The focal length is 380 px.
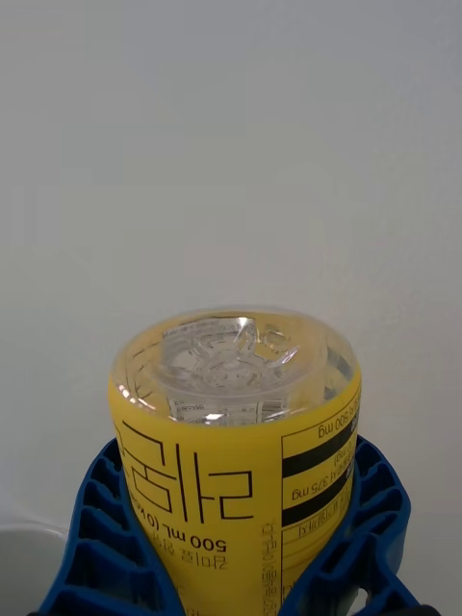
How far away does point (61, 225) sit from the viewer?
240 mm

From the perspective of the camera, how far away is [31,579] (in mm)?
293

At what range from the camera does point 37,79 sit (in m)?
0.220

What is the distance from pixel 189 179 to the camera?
0.729ft

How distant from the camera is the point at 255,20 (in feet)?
0.653

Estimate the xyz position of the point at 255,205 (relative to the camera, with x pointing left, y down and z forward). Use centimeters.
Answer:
(-1.5, -6.0, 22.1)

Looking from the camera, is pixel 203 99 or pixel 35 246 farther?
pixel 35 246

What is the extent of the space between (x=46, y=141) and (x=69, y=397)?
0.172 metres

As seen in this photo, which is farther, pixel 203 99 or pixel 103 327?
pixel 103 327

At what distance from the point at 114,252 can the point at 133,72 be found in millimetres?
104

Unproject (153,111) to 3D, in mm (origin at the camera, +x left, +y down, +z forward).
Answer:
(44, -114, 216)

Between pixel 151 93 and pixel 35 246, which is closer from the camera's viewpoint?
pixel 151 93

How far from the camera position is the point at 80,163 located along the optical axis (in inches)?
9.01

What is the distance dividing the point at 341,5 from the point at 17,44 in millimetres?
182

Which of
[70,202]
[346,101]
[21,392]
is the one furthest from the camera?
[21,392]

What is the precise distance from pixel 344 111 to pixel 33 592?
0.406m

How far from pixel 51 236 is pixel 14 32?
4.57 inches

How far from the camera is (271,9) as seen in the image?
0.197 meters

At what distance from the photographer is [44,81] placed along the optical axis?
0.721 feet

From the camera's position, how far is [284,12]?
196mm

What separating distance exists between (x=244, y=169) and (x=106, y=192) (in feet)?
0.283

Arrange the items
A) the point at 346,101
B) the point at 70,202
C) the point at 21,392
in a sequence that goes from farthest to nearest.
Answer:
the point at 21,392, the point at 70,202, the point at 346,101

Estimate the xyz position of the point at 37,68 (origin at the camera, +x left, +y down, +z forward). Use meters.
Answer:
(0.113, -0.141, 0.218)
